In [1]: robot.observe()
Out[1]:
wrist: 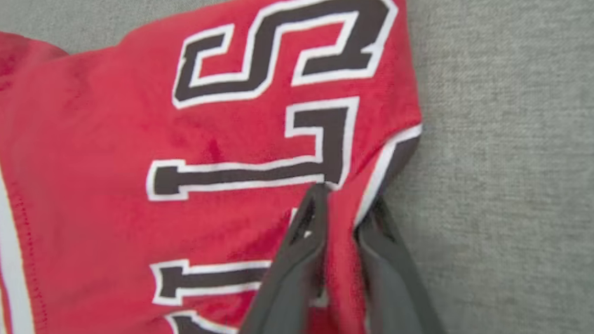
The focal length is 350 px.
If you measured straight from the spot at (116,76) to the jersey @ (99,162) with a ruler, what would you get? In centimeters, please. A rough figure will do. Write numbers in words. Three centimetres.
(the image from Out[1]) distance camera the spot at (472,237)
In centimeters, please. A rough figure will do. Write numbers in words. Eight centimetres.
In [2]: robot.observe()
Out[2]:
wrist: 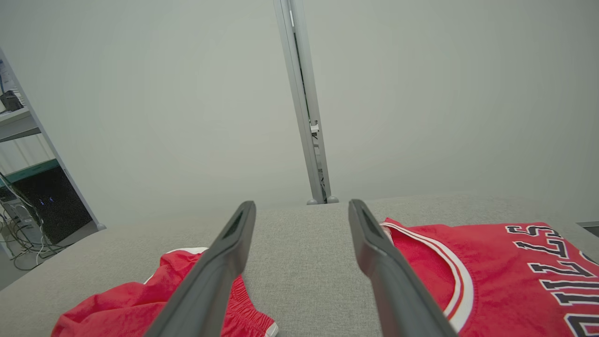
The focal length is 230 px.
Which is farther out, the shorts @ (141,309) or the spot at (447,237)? The spot at (447,237).
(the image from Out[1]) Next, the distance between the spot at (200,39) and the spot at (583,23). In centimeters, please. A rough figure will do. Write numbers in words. Eleven centimetres.
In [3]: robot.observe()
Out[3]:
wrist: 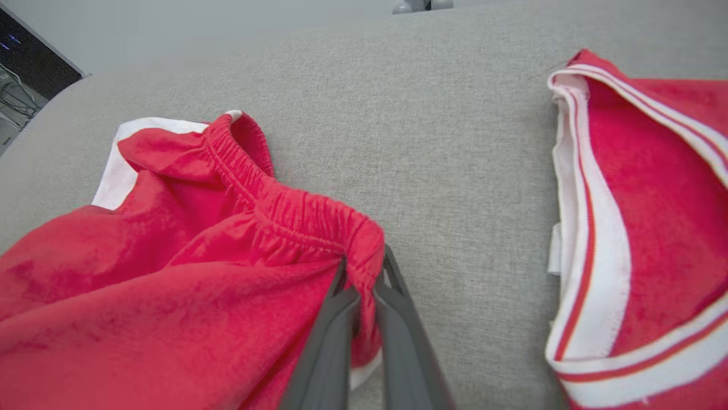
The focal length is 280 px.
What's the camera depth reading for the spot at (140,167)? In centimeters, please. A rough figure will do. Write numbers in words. Eighteen centimetres.
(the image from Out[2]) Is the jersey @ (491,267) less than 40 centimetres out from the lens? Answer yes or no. Yes.
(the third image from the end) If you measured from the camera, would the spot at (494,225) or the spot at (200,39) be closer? The spot at (494,225).
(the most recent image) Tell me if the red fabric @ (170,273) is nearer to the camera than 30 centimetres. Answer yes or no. Yes.
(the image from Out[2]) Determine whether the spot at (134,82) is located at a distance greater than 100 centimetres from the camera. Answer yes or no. No.
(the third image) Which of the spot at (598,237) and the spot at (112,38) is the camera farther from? The spot at (112,38).
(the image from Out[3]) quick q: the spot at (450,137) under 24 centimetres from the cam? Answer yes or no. Yes.
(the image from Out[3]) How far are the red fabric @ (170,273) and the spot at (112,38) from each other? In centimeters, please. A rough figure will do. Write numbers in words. Ninety-one centimetres.
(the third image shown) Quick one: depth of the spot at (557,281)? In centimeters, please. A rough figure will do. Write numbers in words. Thirteen centimetres.
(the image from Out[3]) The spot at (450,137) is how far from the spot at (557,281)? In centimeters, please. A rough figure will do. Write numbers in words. Ten centimetres.
